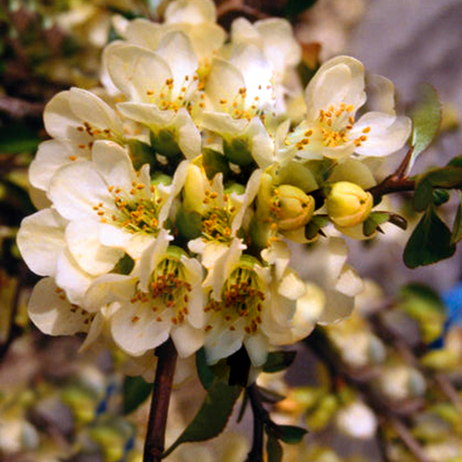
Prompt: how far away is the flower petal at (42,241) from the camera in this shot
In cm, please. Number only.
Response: 25.8

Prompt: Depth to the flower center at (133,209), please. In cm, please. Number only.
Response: 26.7

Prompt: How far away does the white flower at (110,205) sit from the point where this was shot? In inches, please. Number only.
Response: 10.5

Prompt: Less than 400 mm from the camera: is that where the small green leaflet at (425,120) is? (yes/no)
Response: yes

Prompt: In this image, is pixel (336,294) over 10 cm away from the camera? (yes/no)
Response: yes

